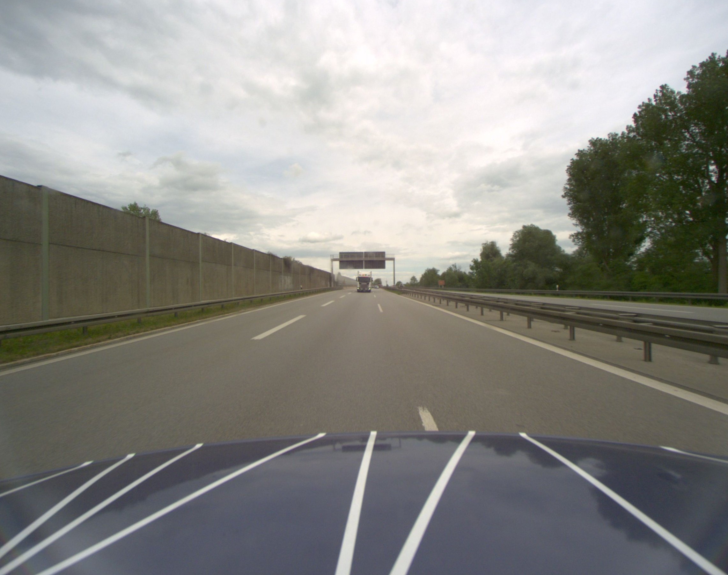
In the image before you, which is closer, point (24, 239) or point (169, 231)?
point (24, 239)

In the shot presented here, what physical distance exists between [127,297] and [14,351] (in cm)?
505

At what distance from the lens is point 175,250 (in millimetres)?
15037

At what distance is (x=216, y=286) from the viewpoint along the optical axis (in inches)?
741

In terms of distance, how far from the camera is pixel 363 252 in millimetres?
71848

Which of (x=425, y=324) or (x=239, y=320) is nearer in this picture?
(x=425, y=324)

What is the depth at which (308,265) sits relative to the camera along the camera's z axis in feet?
150

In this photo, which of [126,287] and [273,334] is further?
[126,287]

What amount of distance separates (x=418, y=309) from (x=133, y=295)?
1399cm

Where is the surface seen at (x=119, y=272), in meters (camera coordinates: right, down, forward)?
(-9.59, -0.61, 11.78)

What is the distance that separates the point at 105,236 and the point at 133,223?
1.57 metres

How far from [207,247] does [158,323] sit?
7.17 m

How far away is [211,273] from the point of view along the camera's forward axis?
1829cm

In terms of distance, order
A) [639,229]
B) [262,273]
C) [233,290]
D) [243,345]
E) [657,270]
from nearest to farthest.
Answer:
[243,345] → [233,290] → [262,273] → [639,229] → [657,270]

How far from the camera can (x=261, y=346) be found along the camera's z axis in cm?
799

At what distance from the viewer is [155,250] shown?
13.7 metres

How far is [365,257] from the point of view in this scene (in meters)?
71.1

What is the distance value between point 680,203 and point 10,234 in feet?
168

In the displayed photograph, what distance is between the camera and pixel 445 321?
462 inches

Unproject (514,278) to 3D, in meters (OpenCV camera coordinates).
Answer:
(39.07, -2.33, 73.50)

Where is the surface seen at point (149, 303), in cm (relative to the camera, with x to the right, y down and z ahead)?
(-953, 72, 1327)

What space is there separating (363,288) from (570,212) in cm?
5217

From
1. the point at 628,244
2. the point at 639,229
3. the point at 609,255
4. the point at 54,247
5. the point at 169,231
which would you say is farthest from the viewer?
the point at 609,255
